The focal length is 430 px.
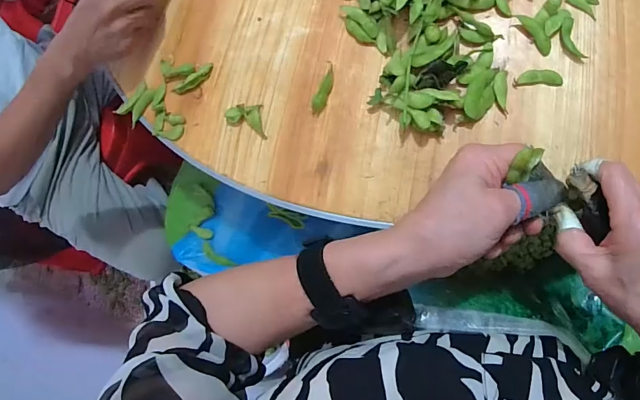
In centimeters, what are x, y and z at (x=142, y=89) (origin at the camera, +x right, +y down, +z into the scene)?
(-20.1, -11.0, 43.4)

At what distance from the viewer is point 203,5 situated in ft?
1.41

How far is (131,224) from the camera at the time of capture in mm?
693

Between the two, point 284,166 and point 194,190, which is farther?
point 194,190

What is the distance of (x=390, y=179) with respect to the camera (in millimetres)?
361

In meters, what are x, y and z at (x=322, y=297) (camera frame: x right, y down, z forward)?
(0.000, 0.065, 0.286)

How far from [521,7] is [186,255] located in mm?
468

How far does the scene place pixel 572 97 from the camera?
318mm

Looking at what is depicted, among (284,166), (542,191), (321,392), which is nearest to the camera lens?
(321,392)

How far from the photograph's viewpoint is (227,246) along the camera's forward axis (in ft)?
1.72

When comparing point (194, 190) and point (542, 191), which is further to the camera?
point (194, 190)

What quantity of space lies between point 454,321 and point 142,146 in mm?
762

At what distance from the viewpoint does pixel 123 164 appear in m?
0.86

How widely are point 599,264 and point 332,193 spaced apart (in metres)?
0.22

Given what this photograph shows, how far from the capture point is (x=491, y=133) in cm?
33.8

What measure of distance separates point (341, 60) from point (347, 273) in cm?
20.3

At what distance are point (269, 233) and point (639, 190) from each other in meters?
0.40

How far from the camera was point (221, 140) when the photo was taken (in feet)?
1.34

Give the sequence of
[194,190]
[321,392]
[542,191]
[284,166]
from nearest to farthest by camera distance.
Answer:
[321,392], [542,191], [284,166], [194,190]

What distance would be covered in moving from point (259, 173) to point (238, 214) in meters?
0.13

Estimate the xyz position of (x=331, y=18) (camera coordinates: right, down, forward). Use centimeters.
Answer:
(0.6, -17.0, 38.4)

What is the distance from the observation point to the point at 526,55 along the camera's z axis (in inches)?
13.05
